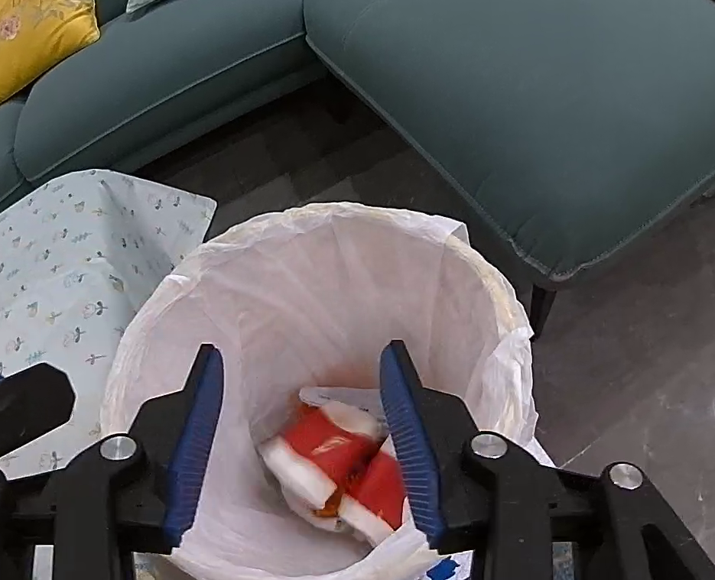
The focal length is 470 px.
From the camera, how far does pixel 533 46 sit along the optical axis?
49.9 centimetres

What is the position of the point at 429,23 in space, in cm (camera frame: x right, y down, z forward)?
(10.9, -36.3, 57.7)

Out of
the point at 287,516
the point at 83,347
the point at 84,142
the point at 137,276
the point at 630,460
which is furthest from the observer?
the point at 84,142

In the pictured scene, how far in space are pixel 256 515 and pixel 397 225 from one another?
253 mm

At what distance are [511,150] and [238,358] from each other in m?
0.336

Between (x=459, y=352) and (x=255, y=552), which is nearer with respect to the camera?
(x=255, y=552)

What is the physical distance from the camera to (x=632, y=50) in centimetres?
46.7

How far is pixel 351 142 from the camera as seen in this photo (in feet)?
3.597

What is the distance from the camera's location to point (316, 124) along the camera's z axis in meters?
1.166

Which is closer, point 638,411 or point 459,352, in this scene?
point 459,352

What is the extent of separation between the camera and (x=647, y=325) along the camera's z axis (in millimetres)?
692

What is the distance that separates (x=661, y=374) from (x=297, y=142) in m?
0.956

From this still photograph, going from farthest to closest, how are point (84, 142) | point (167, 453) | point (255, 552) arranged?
1. point (84, 142)
2. point (255, 552)
3. point (167, 453)

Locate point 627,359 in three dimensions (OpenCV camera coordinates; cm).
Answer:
(43.6, 12.0, 67.2)

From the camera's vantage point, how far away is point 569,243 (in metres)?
0.432

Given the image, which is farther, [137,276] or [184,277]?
[137,276]

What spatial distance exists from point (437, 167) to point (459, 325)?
30.2 centimetres

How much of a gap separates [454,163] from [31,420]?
513mm

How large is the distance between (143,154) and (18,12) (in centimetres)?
58.4

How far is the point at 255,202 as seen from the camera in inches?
41.18

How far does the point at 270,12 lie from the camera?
828 mm

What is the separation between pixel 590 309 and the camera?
0.735 meters

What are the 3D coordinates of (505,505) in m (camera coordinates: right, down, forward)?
(0.025, 0.035, 0.069)
